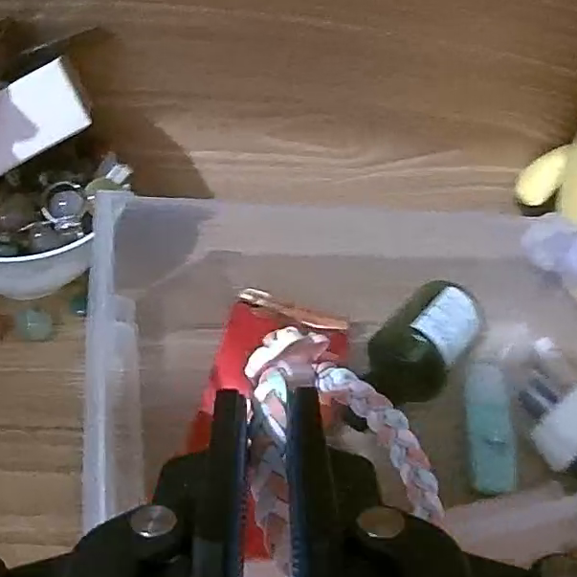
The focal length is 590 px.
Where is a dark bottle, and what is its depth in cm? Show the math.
Position in the image: (437, 324)
Opposite edges: (390, 316), (453, 365)
Span in pixels = √((453 - 390)² + (365 - 316)²) = 80 px
Physical span ≈ 3.7 cm
Distance = focal length · physical span / span in pixels = 590 · 3.7 / 80 = 27.3 cm
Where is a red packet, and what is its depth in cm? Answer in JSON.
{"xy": [256, 316], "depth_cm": 26.5}
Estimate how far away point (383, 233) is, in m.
0.278
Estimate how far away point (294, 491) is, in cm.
8.8
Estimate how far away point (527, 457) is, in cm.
25.9
